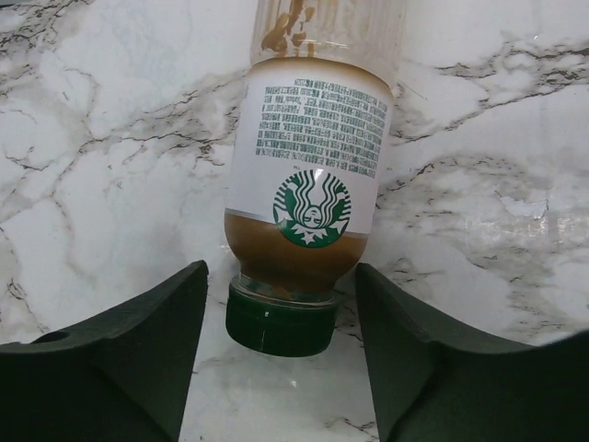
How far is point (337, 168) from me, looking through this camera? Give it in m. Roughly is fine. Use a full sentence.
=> Point (337, 168) appears at a camera distance of 0.11 metres.
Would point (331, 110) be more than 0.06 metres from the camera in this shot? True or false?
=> True
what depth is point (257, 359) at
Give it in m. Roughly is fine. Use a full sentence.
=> The distance between the lens and point (257, 359) is 0.17 metres.
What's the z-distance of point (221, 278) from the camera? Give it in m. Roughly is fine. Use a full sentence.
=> The camera is separated from point (221, 278) by 0.17 metres.
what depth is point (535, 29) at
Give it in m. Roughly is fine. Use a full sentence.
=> The distance between the lens and point (535, 29) is 0.14 metres.
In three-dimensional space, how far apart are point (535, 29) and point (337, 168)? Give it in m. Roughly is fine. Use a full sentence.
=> The distance from point (535, 29) to point (337, 168) is 0.10 metres.
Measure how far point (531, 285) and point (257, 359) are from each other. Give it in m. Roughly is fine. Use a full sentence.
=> The actual distance between point (531, 285) and point (257, 359) is close to 0.12 metres.
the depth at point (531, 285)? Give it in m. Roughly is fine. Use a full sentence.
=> Point (531, 285) sits 0.14 metres from the camera.
